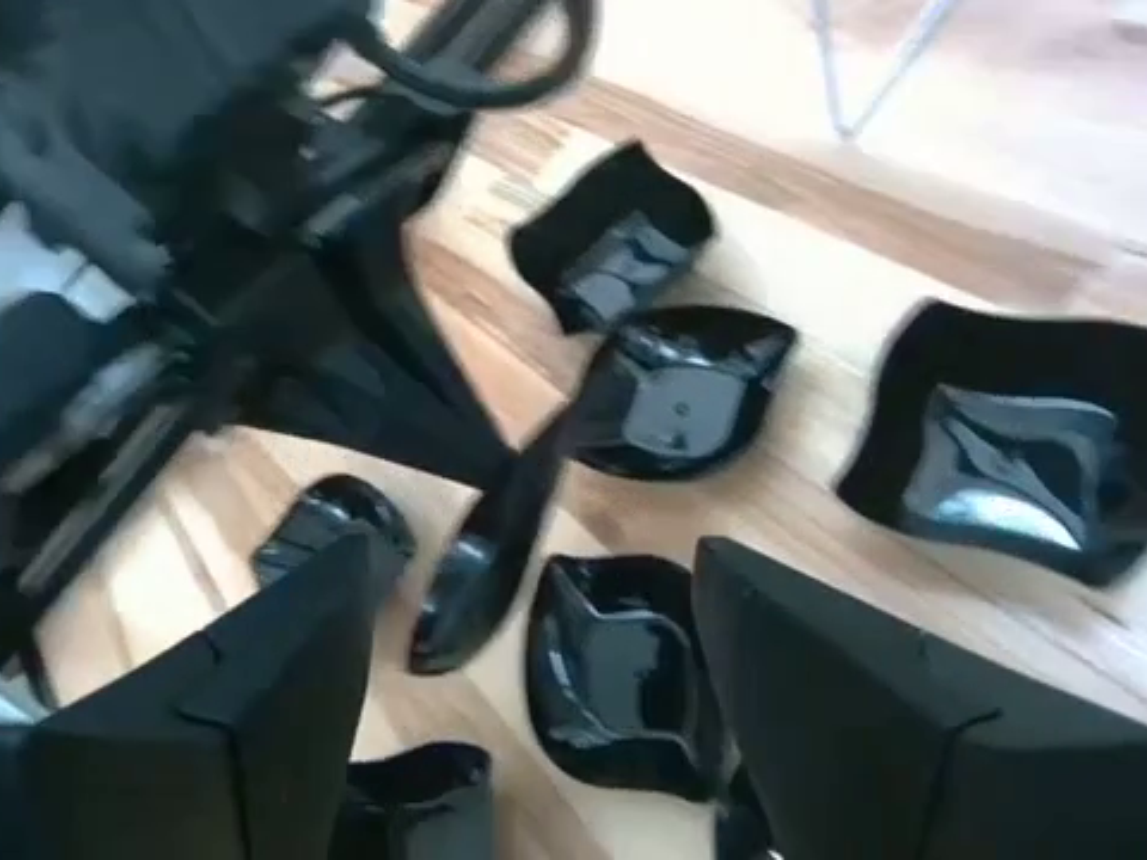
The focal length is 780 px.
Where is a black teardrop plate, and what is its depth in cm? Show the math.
Pixel: (1011, 464)
Edges: (991, 547), (1053, 321)
Size in pixels = sqrt((1053 - 991)**2 + (547 - 321)**2) = 234 px
Actual size ~ 7.7 cm
Depth = focal length * actual size / size in pixels = 780 * 7.7 / 234 = 25.7 cm
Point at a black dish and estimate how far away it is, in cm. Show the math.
Pixel: (617, 689)
Edges: (623, 557), (623, 787)
Size in pixels = 787 - 557 = 230 px
Actual size ~ 8.4 cm
Depth = focal length * actual size / size in pixels = 780 * 8.4 / 230 = 28.5 cm
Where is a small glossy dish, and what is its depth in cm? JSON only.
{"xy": [342, 505], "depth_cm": 39.4}
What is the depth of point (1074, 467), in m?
0.246
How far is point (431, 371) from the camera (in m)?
0.188
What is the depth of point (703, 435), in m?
0.312
